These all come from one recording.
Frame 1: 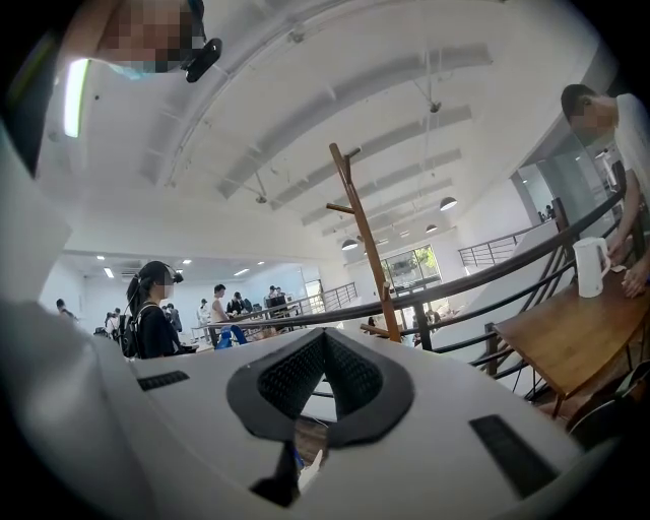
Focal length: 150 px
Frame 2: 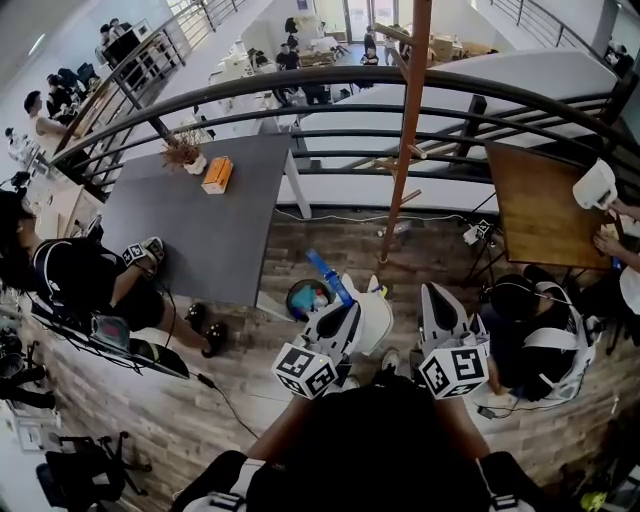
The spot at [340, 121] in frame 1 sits 223 cm from the camera.
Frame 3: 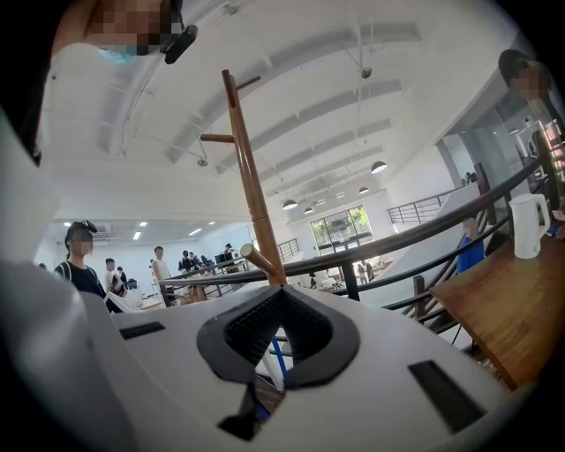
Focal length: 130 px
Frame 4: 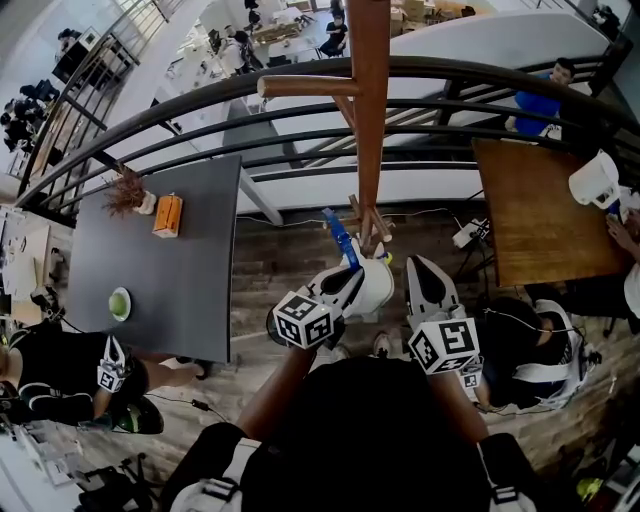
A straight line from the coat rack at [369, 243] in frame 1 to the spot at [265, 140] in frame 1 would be 285 cm long.
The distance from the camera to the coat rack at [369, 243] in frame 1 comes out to 45 cm.
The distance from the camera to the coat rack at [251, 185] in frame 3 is 23 cm.
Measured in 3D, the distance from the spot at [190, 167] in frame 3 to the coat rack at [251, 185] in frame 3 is 400 cm.
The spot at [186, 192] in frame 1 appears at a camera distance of 242 cm.
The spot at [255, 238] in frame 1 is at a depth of 410 cm.
